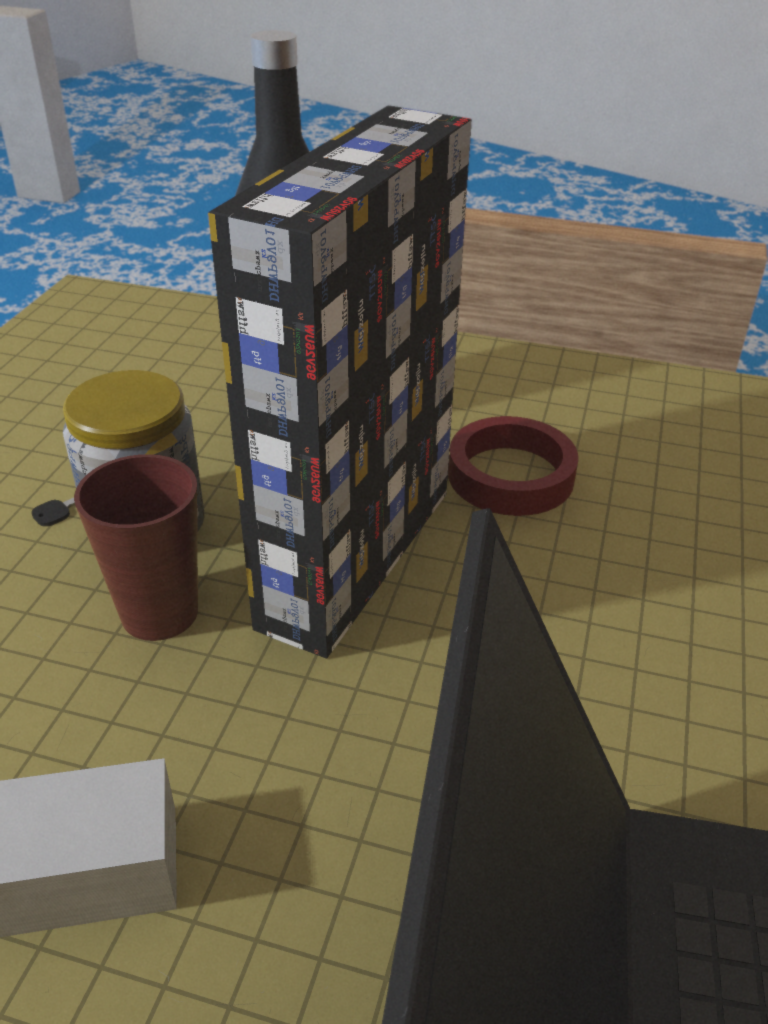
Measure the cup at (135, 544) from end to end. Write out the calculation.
True span ≈ 11.7 cm
Edge pixels: (134, 455), (138, 638)
Span in pixels = √((138 − 134)² + (638 − 455)²) = 183 px
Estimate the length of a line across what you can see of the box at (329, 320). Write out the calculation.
True span ≈ 30.8 cm
Edge pixels: (307, 650), (342, 132)
Span in pixels = √((342 − 307)² + (650 − 132)²) = 519 px
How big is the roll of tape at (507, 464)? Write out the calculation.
True span ≈ 9.5 cm
Edge pixels: (449, 458), (575, 472)
Span in pixels = √((575 − 449)² + (472 − 458)²) = 127 px
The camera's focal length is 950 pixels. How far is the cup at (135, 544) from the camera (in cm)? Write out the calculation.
Distance from the camera = focal length × true span ÷ span in pixels = 950 × 11.7 ÷ 183 = 60.7 cm
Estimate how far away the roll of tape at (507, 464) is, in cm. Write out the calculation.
Distance from the camera = focal length × true span ÷ span in pixels = 950 × 9.5 ÷ 127 = 71.1 cm
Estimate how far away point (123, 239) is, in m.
2.66
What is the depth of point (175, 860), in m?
0.49
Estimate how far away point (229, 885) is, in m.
0.48
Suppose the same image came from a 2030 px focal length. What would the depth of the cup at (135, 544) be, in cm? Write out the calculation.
Distance from the camera = focal length × true span ÷ span in pixels = 2030 × 11.7 ÷ 183 = 129.8 cm
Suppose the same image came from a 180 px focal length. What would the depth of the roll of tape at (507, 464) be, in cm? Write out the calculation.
Distance from the camera = focal length × true span ÷ span in pixels = 180 × 9.5 ÷ 127 = 13.5 cm
